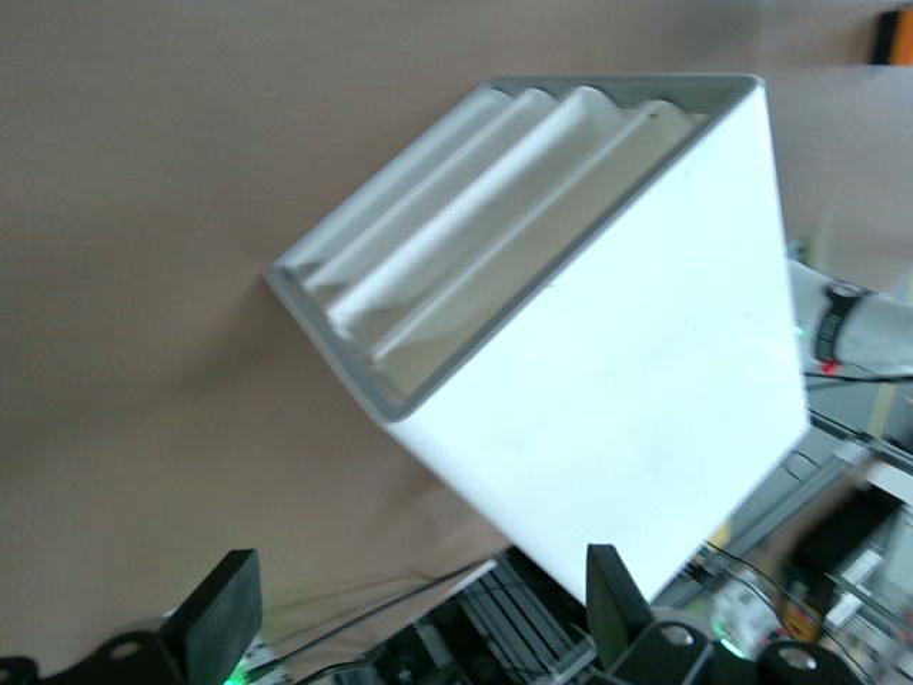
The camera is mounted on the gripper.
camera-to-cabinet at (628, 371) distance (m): 0.337
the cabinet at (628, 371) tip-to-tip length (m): 0.430
